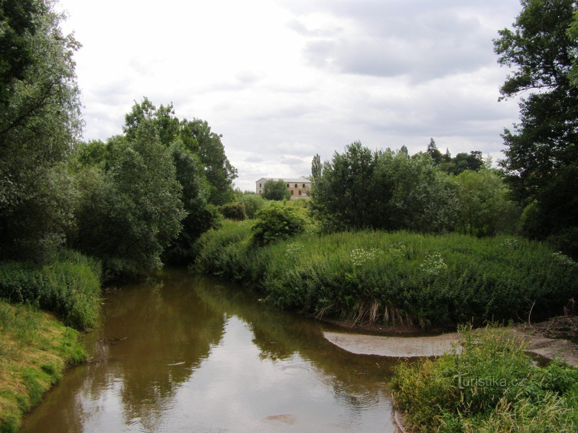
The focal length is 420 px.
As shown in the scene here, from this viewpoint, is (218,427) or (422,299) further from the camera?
(422,299)

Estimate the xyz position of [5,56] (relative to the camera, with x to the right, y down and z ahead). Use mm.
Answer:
(-6528, -3690, 9562)

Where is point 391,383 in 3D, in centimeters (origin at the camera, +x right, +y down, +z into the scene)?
(206, 337, 838)

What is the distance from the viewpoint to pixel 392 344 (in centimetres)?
1191

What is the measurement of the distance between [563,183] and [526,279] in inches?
262

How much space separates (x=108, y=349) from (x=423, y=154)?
19.0 metres

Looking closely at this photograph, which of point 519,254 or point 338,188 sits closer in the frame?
point 519,254

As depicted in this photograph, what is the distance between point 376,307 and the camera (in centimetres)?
1381

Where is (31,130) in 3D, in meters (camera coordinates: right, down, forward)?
(-8.07, -2.69, 13.02)

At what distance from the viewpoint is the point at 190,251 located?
30984 millimetres

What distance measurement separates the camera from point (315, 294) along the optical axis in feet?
50.4

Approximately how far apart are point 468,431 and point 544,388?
169 centimetres

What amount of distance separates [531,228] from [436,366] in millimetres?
15245

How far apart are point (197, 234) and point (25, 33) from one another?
22114mm

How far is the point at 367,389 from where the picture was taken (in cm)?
904

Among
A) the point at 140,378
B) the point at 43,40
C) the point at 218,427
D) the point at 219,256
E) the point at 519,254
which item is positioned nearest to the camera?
the point at 218,427

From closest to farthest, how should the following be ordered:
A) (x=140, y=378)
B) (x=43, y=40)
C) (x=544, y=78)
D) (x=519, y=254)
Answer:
1. (x=140, y=378)
2. (x=43, y=40)
3. (x=519, y=254)
4. (x=544, y=78)

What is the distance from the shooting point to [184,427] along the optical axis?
7.31 metres

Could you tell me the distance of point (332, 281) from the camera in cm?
1489

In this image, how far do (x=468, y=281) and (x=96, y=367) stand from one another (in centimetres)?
1127

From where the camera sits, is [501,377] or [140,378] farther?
[140,378]

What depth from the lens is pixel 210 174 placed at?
5675cm

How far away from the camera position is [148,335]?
44.7 feet
